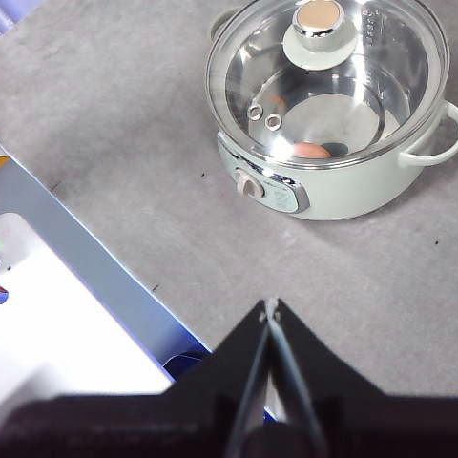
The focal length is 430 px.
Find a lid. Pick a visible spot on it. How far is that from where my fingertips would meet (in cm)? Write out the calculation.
Where the fingertips would meet: pixel (270, 310), depth: about 13.4 cm
Lid: pixel (319, 83), depth: about 54.7 cm
Ahead = object depth - fingertip depth = 54.7 - 13.4 = 41.3 cm
Right of the fingertips: about 6.1 cm
Down from the fingertips: about -20.9 cm
Total distance = sqrt(ahead^2 + right^2 + down^2) = sqrt(41.3^2 + 6.1^2 + (-20.9)^2) = 46.7 cm
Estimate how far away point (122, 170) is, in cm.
59.3
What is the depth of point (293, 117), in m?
0.548
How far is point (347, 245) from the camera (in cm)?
49.6
